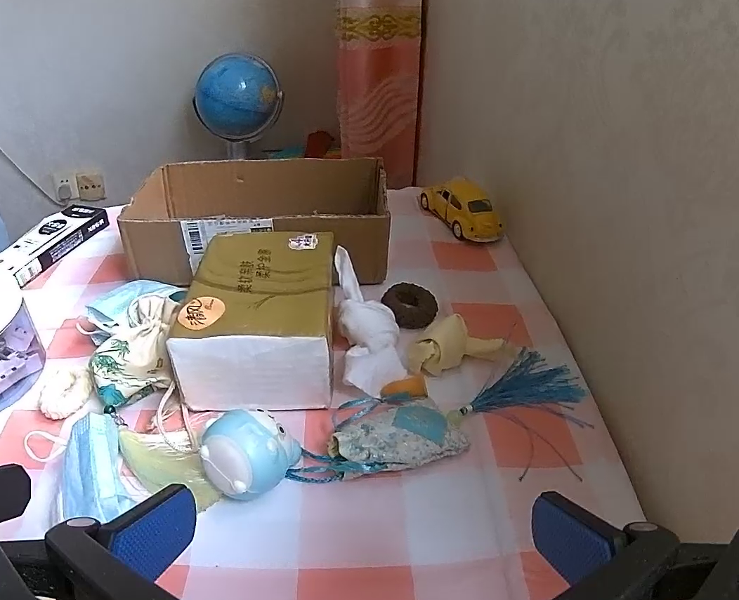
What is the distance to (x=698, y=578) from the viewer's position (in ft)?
0.227

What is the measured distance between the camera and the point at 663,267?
0.268 m

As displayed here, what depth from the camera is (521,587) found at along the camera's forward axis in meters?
0.217

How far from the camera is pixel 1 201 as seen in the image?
1317 millimetres

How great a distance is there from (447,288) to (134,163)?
1.214 meters

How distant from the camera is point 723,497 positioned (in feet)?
0.656

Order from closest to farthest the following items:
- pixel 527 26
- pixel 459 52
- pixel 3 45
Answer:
pixel 527 26
pixel 459 52
pixel 3 45

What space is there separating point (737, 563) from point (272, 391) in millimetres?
274

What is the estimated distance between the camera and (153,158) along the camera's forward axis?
134.1cm

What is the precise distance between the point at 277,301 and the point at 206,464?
109 mm

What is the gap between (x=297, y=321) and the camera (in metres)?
0.299

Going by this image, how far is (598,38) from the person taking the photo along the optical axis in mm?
316

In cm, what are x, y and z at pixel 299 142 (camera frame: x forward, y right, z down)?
(136.5, -18.6, -42.8)

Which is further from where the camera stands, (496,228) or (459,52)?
(459,52)

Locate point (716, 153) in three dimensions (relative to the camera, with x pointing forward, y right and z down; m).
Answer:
(0.214, 0.172, -0.080)

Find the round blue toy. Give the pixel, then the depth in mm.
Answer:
(246, 444), 241 mm

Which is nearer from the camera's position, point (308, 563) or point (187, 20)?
point (308, 563)

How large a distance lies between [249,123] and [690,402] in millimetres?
1127
